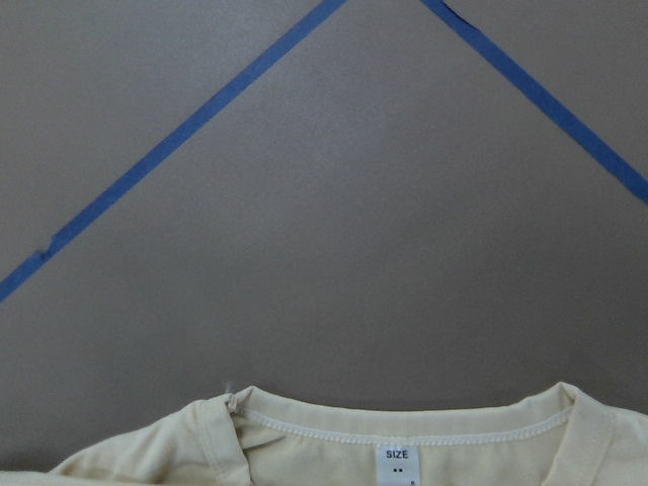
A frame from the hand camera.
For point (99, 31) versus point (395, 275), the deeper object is point (99, 31).
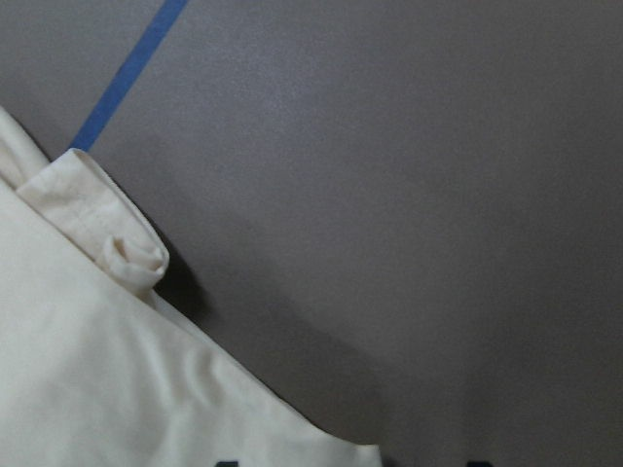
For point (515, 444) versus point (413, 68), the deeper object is point (413, 68).
